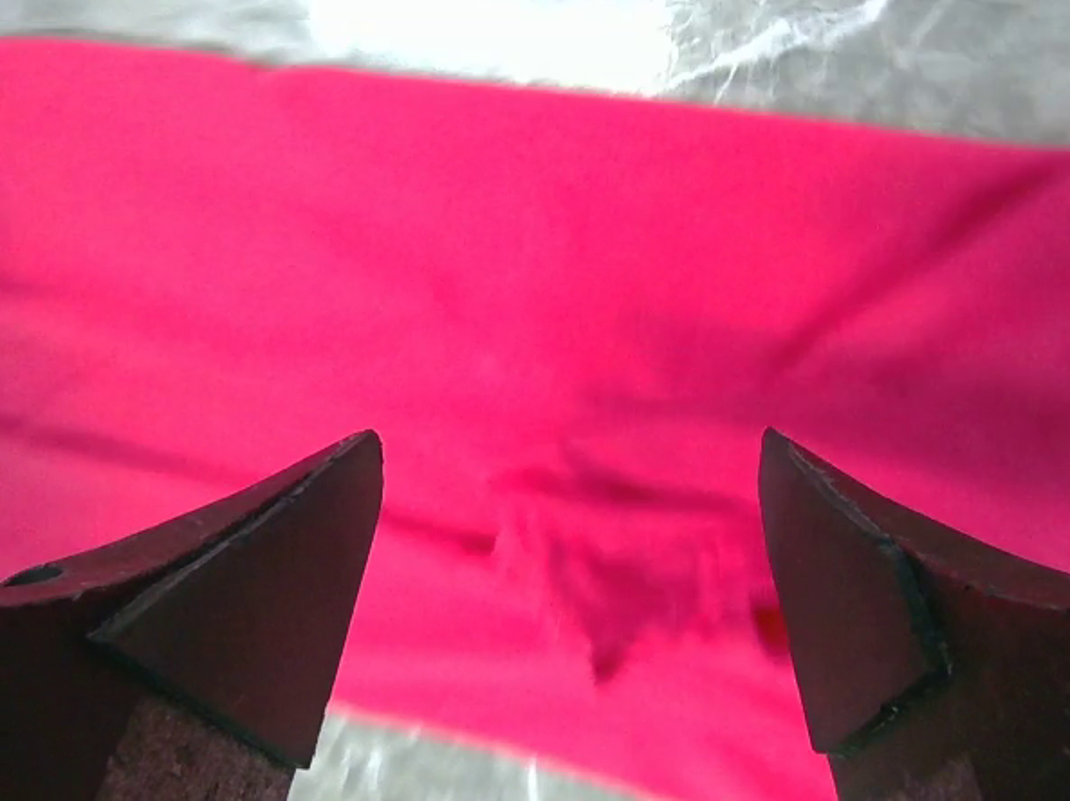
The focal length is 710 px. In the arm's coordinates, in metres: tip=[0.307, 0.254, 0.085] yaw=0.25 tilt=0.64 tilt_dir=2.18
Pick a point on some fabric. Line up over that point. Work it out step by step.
Fabric: at (567, 294)
Spot straight below the gripper: (633, 366)
Gap right in the image ≈ -0.020 m
Gap up in the image ≈ 0.020 m
Image right, in the arm's axes = (cos(yaw), sin(yaw)) = (cos(0.25), sin(0.25)) = (0.969, 0.247)
Image up, in the arm's axes = (-sin(yaw), cos(yaw)) = (-0.247, 0.969)
Move = gap right × image right + gap up × image up = -0.020 × (0.969, 0.247) + 0.020 × (-0.247, 0.969) = (-0.024, 0.014) m
Target = tip + move = (0.307, 0.254) + (-0.024, 0.014) = (0.283, 0.268) m
Distance to move = √((-0.024)² + 0.014²) = 0.028 m
Lined up already (within 0.02 m)? 0.028 ≥ 0.02, so no
